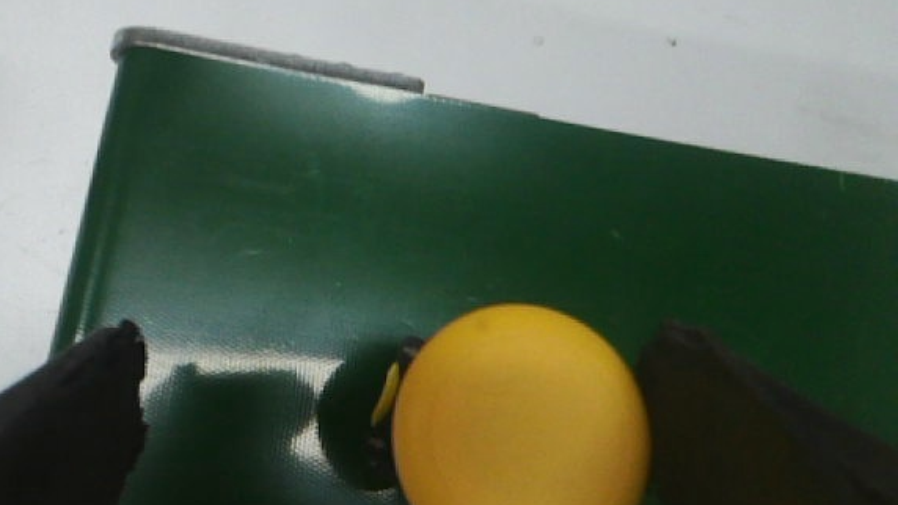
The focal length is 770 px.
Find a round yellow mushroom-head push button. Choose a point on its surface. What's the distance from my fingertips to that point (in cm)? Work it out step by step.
Where the fingertips would meet: at (394, 424), depth ≈ 11.6 cm
Round yellow mushroom-head push button: at (523, 436), depth ≈ 11.1 cm
Ahead = object depth − fingertip depth = 11.1 − 11.6 = -0.5 cm
Right of the fingertips ≈ 1.9 cm
Down from the fingertips ≈ 0.0 cm
Straight-line distance = √(ahead² + right² + down²) = √((-0.5)² + 1.9² + 0.0²) = 2.0 cm
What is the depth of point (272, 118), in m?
0.198
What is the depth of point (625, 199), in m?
0.209
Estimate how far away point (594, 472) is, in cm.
11.0
